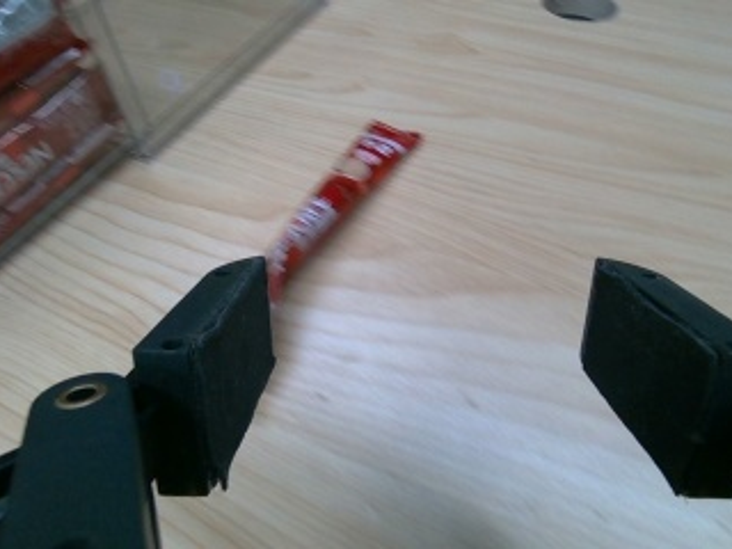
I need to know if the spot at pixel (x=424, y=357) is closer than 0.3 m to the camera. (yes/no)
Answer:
yes
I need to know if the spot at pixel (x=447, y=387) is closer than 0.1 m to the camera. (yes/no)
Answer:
no
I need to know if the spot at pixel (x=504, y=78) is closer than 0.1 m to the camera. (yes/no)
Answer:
no
